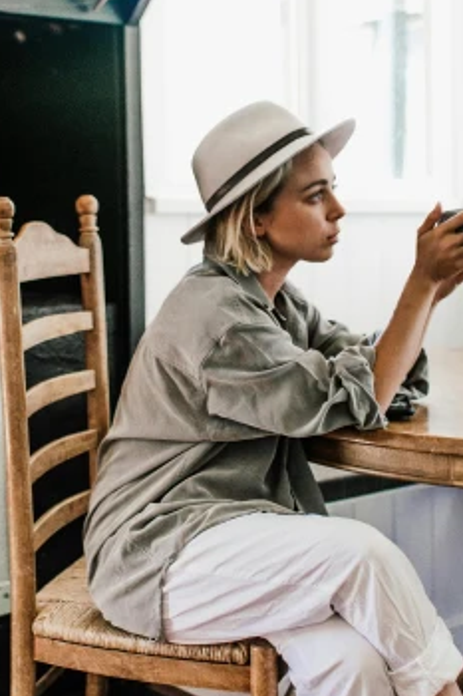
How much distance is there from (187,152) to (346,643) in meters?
1.88

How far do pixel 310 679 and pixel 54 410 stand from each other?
1226 mm

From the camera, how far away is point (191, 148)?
3.41m

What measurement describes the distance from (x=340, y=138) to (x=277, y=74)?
4.72ft

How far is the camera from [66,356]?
2.86 meters

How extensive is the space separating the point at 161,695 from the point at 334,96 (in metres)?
1.79

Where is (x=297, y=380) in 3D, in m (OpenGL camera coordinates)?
(0.10, -0.05, -1.90)

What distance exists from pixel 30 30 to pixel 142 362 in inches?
49.8

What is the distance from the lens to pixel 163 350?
2012 mm

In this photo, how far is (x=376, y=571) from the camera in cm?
180

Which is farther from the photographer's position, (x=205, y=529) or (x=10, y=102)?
(x=10, y=102)

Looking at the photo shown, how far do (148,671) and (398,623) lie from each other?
0.42 meters

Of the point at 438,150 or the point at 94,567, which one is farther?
the point at 438,150

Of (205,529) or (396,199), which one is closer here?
(205,529)

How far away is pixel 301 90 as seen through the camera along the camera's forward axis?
3.61 m

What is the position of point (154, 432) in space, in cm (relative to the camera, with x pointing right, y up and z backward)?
(-13, -14, -204)

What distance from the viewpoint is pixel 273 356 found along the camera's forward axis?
193 cm

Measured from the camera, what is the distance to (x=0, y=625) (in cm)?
282

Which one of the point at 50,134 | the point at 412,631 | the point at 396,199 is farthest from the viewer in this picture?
the point at 396,199

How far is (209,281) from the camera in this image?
2.03 metres

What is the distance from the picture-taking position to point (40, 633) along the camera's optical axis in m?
2.07

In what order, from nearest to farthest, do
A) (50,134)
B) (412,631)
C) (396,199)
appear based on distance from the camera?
1. (412,631)
2. (50,134)
3. (396,199)

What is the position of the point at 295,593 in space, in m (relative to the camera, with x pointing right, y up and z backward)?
(0.09, -0.36, -1.83)
